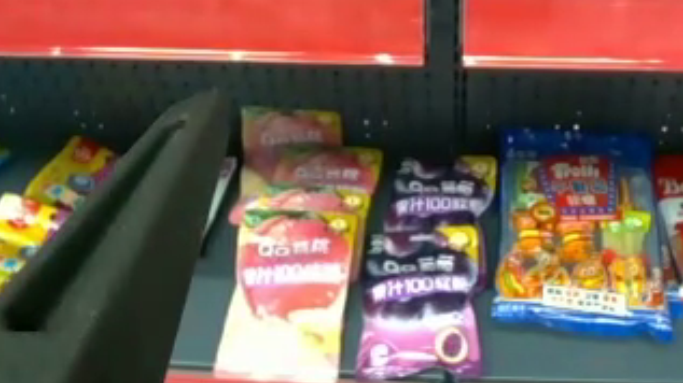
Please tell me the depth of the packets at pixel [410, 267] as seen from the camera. Approx. 26.1 in.
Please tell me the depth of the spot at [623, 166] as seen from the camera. Approx. 26.5 in.
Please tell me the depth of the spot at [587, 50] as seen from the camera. Approx. 12.0 in.
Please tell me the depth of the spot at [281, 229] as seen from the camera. Approx. 27.0 in.
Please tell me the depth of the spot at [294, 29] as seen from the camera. Approx. 13.0 in.
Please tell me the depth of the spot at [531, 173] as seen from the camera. Approx. 26.9 in.
